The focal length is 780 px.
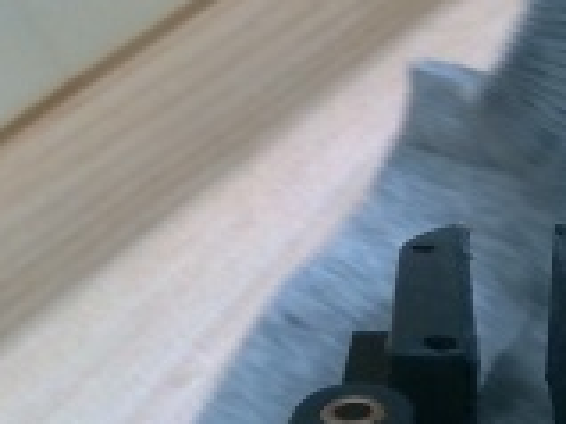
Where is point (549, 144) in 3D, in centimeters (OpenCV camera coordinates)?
(3.5, -0.9, 9.7)

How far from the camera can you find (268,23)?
0.584 ft

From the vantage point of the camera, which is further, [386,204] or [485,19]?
[485,19]

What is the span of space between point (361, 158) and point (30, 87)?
0.067m

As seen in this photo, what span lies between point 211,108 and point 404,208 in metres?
0.053

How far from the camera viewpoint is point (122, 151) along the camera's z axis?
0.542 ft

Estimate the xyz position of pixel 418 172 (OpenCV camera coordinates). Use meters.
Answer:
(0.024, -0.007, 0.136)

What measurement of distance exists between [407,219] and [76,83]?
8.2cm

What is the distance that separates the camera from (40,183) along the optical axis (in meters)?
0.165

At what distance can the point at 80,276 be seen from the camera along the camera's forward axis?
0.494 feet

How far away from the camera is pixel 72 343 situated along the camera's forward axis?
14.3 cm

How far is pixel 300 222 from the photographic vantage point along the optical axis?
5.76 inches

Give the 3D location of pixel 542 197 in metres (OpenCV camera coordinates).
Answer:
(0.037, -0.002, 0.107)

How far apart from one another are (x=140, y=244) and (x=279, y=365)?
4.3cm

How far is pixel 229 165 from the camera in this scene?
0.158m

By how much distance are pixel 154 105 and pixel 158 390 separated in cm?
6.4

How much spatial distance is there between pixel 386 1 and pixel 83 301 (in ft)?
0.296

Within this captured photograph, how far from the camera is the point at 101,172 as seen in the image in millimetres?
163

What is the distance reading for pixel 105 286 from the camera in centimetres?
14.8

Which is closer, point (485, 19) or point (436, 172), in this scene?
point (436, 172)
